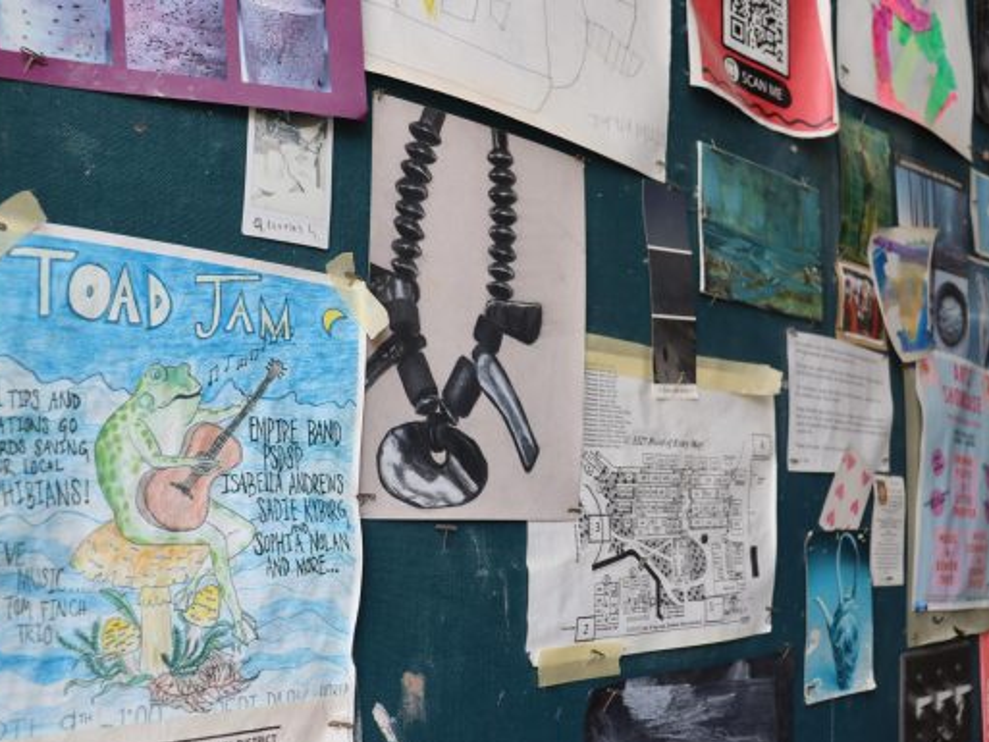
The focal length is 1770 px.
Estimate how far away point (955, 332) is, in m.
1.761
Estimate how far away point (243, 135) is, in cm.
110.0
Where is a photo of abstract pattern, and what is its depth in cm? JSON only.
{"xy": [758, 236], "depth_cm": 147.2}
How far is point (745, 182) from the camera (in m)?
1.465
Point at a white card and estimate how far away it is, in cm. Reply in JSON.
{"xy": [288, 178], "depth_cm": 112.0}
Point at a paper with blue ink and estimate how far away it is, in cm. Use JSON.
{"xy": [959, 486], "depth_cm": 176.0}
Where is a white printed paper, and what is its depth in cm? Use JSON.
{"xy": [662, 525], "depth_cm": 135.6}
